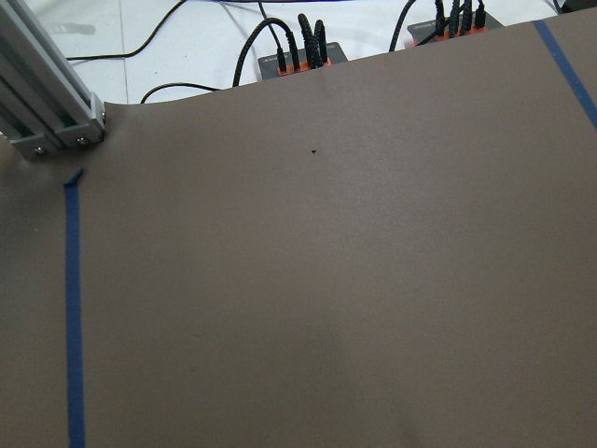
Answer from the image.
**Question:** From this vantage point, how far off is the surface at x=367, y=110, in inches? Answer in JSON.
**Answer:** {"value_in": 13.6}

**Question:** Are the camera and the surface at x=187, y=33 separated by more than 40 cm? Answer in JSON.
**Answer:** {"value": true}

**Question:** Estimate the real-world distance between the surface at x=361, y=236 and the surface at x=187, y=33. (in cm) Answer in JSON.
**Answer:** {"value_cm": 38.3}

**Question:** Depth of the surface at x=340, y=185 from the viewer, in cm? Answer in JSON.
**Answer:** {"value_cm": 31.8}

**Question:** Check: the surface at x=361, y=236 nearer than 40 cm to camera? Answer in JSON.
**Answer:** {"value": true}

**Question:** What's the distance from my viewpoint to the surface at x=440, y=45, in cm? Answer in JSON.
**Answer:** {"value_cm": 36.8}

